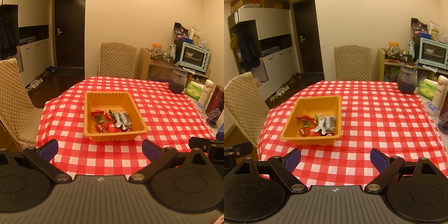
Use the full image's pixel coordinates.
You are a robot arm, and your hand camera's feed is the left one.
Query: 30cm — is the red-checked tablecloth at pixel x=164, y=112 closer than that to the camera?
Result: No.
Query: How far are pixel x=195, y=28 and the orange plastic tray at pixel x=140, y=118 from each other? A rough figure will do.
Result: Approx. 179cm.
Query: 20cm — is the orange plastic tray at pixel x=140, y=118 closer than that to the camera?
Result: No.
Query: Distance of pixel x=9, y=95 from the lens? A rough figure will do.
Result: Approx. 71cm.
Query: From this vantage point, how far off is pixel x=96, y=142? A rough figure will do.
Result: Approx. 44cm.
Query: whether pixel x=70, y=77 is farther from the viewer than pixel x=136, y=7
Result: Yes.
